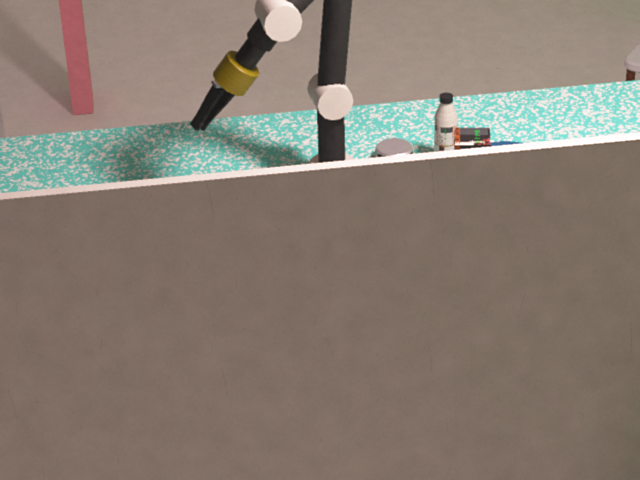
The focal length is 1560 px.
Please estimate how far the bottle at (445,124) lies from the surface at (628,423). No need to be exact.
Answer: 83 cm
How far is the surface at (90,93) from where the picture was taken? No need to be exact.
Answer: 561 cm
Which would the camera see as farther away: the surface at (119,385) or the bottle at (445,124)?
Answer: the bottle at (445,124)
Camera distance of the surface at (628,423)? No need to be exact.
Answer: 286 cm
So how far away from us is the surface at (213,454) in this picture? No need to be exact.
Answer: 277 cm
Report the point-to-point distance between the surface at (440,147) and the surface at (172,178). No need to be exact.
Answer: 106 cm
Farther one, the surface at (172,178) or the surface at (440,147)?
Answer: the surface at (440,147)
